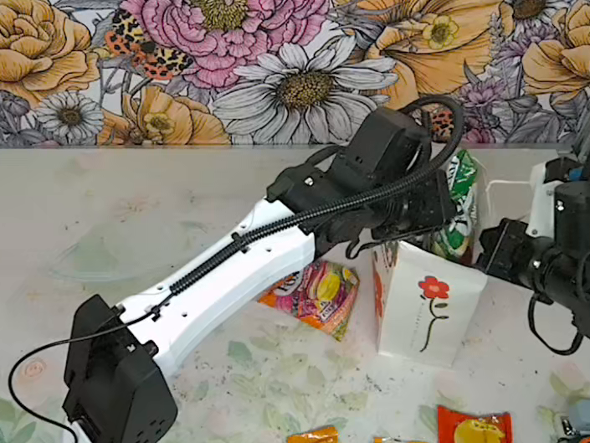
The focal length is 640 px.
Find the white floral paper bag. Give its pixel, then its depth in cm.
(424, 300), 82.0 cm
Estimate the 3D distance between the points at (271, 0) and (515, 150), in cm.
59.1
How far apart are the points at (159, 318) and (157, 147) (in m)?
0.781
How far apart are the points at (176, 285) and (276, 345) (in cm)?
47.0
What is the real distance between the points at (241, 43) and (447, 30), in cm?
34.9
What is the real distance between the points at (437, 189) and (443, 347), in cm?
31.6
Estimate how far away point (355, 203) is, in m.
0.559
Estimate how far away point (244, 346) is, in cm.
96.7
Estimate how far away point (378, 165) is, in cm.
61.4
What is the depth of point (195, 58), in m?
1.109
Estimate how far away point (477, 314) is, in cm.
80.7
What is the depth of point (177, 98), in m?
1.172
